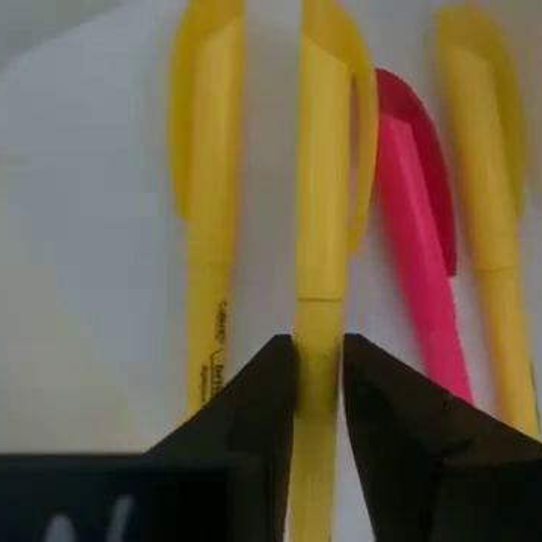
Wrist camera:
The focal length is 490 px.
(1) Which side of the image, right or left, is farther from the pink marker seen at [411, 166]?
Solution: left
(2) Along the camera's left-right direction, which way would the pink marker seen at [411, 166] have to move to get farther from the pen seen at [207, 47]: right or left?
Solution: right
